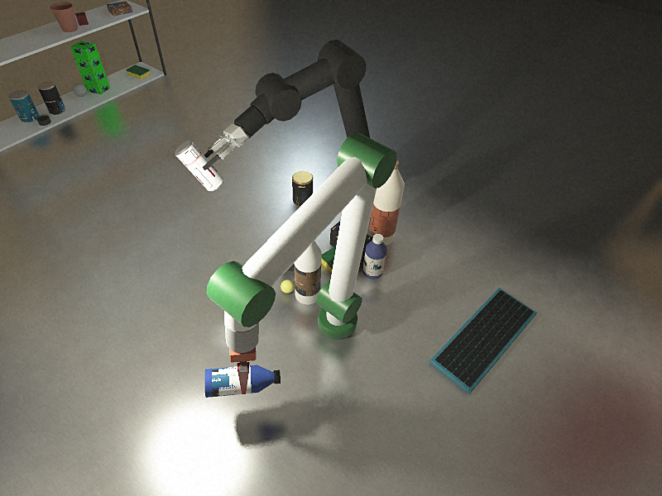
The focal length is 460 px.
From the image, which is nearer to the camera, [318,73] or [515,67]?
[318,73]

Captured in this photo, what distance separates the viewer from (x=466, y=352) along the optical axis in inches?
49.94

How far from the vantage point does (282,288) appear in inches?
54.32

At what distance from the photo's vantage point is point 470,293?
1429 mm

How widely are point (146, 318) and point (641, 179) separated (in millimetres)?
1898

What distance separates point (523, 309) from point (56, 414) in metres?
1.281

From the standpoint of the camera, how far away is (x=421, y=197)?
67.88 inches

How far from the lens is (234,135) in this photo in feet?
3.863

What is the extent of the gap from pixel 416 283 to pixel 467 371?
31.9 cm

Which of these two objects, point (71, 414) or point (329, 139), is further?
point (329, 139)

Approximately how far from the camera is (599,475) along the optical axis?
1081mm

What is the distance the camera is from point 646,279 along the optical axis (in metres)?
1.495

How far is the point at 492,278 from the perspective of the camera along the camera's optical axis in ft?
4.832

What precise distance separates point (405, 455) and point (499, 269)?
0.687 meters

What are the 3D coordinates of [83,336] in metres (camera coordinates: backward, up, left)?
(-1.276, -0.245, 0.682)

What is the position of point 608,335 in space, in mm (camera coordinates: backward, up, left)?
(-1344, -253, -805)
